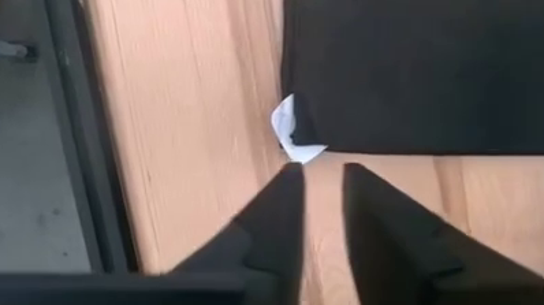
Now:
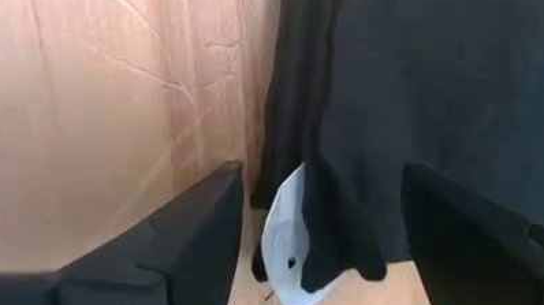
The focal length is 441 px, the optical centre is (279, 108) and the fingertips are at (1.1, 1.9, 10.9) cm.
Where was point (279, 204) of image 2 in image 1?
[283, 106]
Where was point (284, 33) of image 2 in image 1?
[285, 30]
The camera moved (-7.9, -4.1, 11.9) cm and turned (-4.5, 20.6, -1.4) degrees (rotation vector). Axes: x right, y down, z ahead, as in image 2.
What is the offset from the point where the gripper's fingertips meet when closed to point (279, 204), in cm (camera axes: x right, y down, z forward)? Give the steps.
In image 1: (283, 106)
Lens distortion: small
Corrected for the turn = (283, 106) rotated by (4.5, -20.6, 1.4) degrees = (118, 68)
Parallax in x = 118 - 279 = -161 px
Pixels from centre = 118 - 279 = -161 px
Depth = (focal length · move right - pixels from centre · move ahead) / parallax = (441 · (-7.9) - (-161) · 11.9) / (-161) = (-3483.9 - (-1915.9)) / (-161) = -1568 / (-161) = 9.7 cm
Right of the camera = (x - centre x) · depth / focal length = (279 - 279) · 9.7 / 441 = 0.0 cm
Down from the camera = (y - centre y) · depth / focal length = (204 - 108) · 9.7 / 441 = 2.1 cm
Offset = (right, down, depth) - fingertips = (0.0, 2.1, 9.7) - (1.1, 1.9, 10.9) = (-1.1, 0.2, -1.2) cm
Between the fingers? yes
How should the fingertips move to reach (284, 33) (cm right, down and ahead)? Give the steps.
In image 1: (285, 30)
Lens distortion: small
Corrected for the turn = (285, 30) rotated by (4.5, -20.6, 1.4) degrees = (121, -15)
Parallax in x = 121 - 284 = -163 px
Pixels from centre = 121 - 279 = -158 px
Depth = (focal length · move right - pixels from centre · move ahead) / parallax = (441 · (-7.9) - (-158) · 11.9) / (-163) = (-3483.9 - (-1880.2)) / (-163) = -1603.7 / (-163) = 9.8 cm
Right of the camera = (x - centre x) · depth / focal length = (284 - 279) · 9.8 / 441 = 0.1 cm
Down from the camera = (y - centre y) · depth / focal length = (33 - 108) · 9.8 / 441 = -1.7 cm
Offset = (right, down, depth) - fingertips = (0.1, -1.7, 9.8) - (1.1, 1.9, 10.9) = (-1.0, -3.6, -1.1) cm
Between the fingers? no
